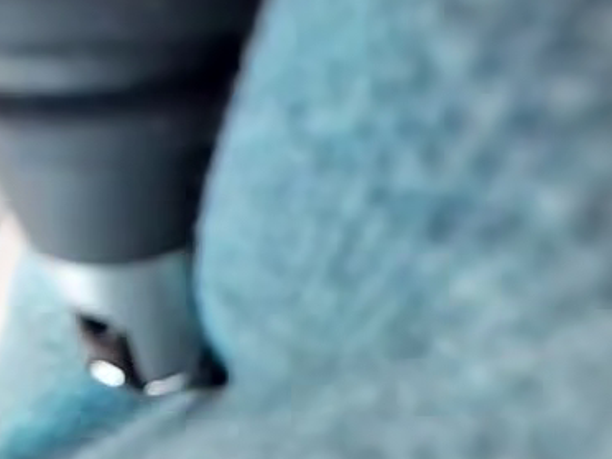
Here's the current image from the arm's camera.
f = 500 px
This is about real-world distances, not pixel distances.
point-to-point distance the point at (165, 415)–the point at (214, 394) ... 0.9 cm
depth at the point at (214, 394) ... 9.4 cm
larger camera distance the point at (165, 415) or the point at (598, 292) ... The point at (165, 415)
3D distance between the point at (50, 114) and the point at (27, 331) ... 5.0 cm
